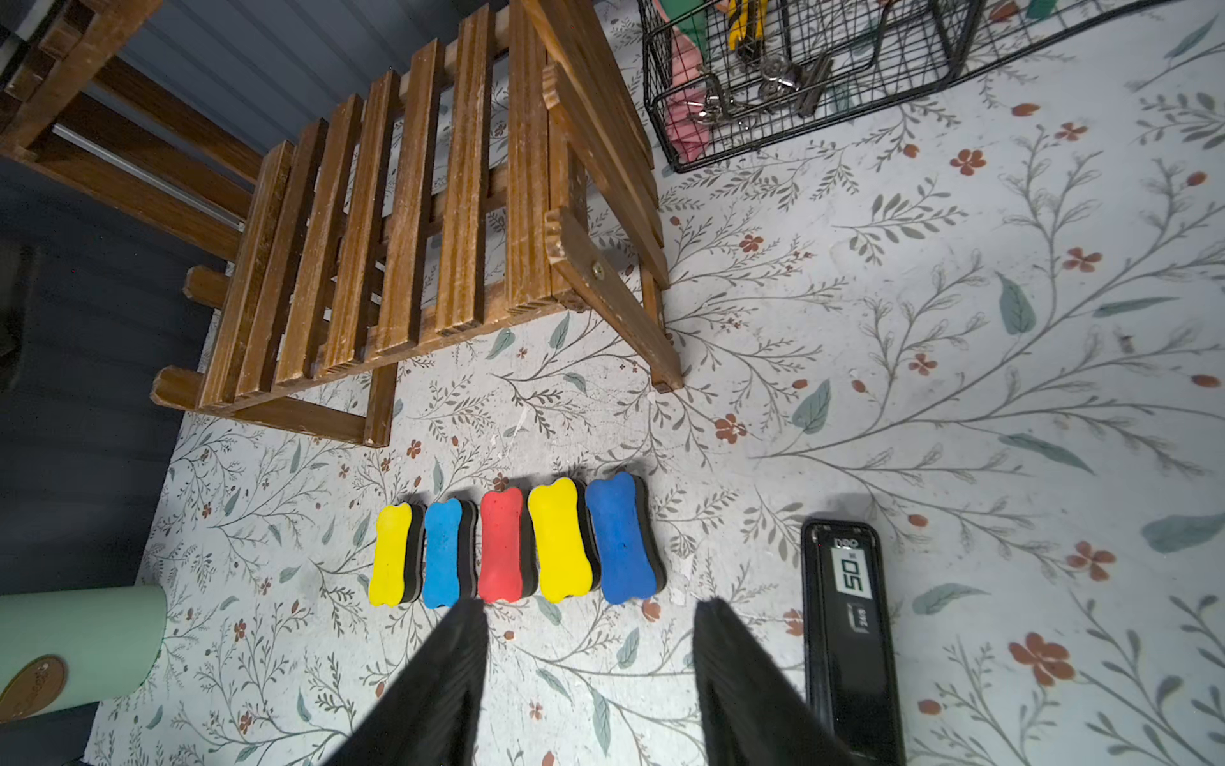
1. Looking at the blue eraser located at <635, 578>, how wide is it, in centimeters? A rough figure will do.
4 centimeters
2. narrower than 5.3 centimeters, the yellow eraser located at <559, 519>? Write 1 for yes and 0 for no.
1
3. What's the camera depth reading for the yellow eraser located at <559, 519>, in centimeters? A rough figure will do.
29 centimeters
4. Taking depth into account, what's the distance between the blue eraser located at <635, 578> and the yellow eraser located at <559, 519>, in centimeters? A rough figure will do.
6 centimeters
